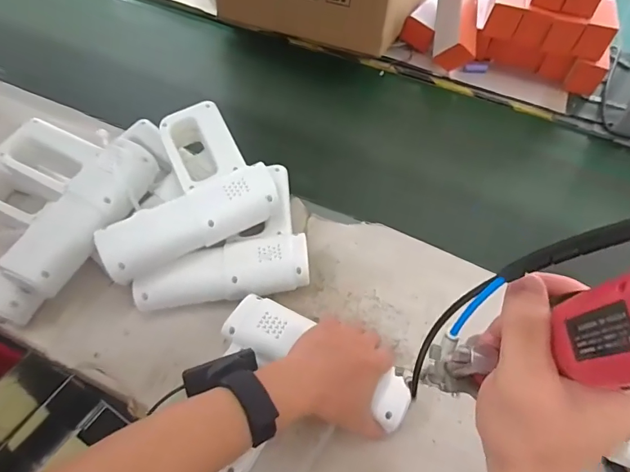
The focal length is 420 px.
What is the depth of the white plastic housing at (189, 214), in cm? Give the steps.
Endpoints: (95, 249), (270, 169)
True size ≈ 24.3 cm
Size in the image = √((270 - 95)² + (249 - 169)²) = 192 px
Depth = focal length × true size / size in the image = 420 × 24.3 / 192 = 53.2 cm
